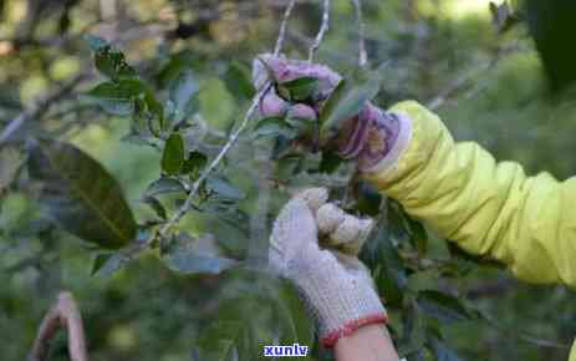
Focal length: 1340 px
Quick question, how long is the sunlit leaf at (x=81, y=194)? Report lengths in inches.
5.5 in or so.

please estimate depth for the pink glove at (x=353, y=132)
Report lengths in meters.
I'd say 1.575 m.

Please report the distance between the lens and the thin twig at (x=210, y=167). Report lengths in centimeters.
Roughly 139.2 cm from the viewpoint.

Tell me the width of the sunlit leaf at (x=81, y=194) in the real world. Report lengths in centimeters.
My estimate is 7.0 cm.

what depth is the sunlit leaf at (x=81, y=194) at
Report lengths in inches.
I'd estimate 52.9 in.

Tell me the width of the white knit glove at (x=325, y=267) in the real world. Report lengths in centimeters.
About 10.8 cm, judging by the image.

